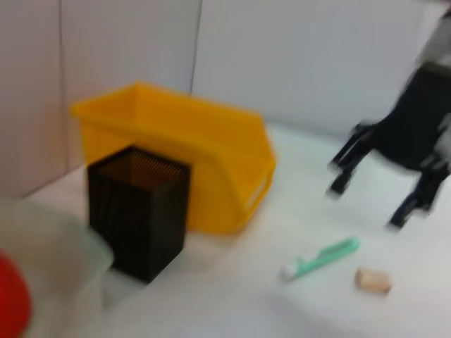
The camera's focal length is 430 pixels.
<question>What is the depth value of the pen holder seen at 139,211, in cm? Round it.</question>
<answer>37 cm</answer>
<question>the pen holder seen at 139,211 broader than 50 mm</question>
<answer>yes</answer>
